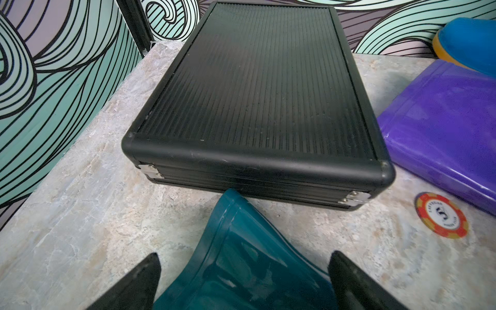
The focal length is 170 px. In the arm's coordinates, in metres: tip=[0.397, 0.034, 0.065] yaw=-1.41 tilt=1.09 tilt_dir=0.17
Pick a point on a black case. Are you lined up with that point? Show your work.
Black case: at (255, 118)
Spot straight below the gripper: (246, 262)
Gap right in the image: about 0.009 m
Gap up in the image: about 0.095 m
Image right, in the arm's axes = (cos(yaw), sin(yaw)) = (cos(-1.41), sin(-1.41)) = (0.160, -0.987)
Image up, in the arm's axes = (-sin(yaw), cos(yaw)) = (0.987, 0.160)
Move = gap right * image right + gap up * image up = 0.009 * (0.160, -0.987) + 0.095 * (0.987, 0.160) = (0.095, 0.006) m
Target = tip + move = (0.397, 0.034) + (0.095, 0.006) = (0.492, 0.040) m
Length of the move = sqrt(0.095^2 + 0.006^2) = 0.095 m
Lined up (within 0.02 m)? 0.095 >= 0.02, so no
